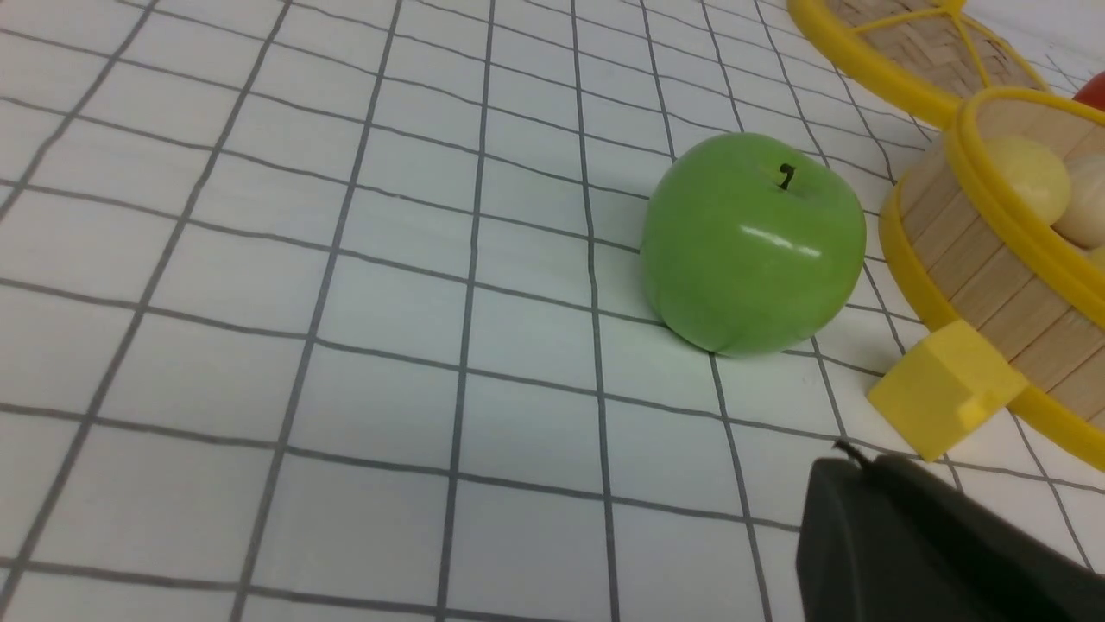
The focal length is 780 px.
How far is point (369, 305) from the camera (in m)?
0.25
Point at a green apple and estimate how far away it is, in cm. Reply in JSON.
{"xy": [754, 244], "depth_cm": 25.3}
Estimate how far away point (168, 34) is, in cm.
31.0
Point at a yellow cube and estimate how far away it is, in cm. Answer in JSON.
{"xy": [950, 385], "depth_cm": 28.1}
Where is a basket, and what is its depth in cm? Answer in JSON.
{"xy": [988, 269], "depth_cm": 33.2}
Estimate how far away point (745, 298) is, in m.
0.26
